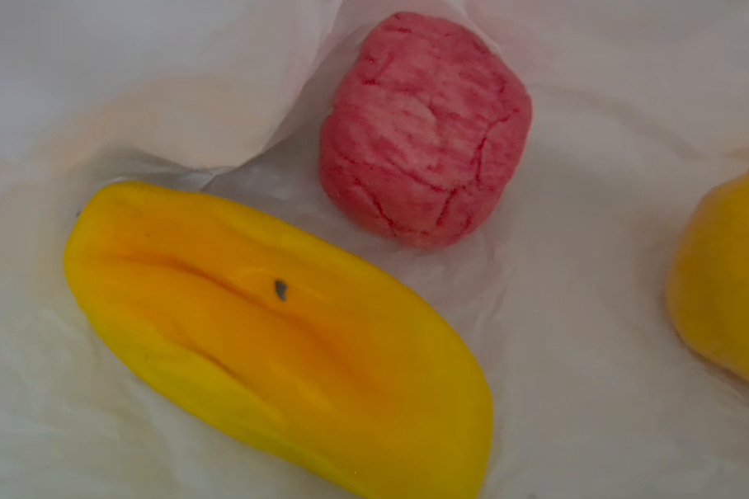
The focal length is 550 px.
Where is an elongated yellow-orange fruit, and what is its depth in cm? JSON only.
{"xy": [275, 346], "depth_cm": 14.5}
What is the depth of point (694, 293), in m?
0.168
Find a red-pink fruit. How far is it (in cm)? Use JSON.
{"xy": [423, 133], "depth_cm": 15.9}
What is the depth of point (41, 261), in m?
0.180
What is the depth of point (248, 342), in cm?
14.6
